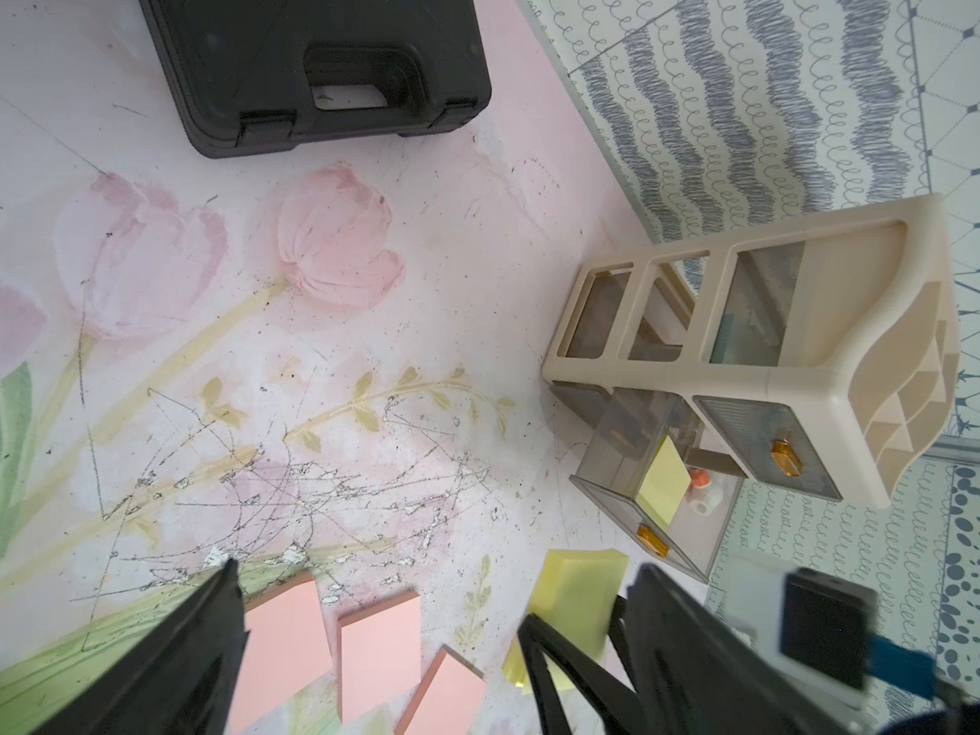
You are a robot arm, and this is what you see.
Fingertips to the yellow sticky note at pixel (663,488): how far?
A. 1112 millimeters
B. 248 millimeters
C. 674 millimeters
D. 409 millimeters
Answer: D
Fingertips to the black case at pixel (247,54): how far?
A. 277 millimeters
B. 128 millimeters
C. 598 millimeters
D. 1295 millimeters
Answer: A
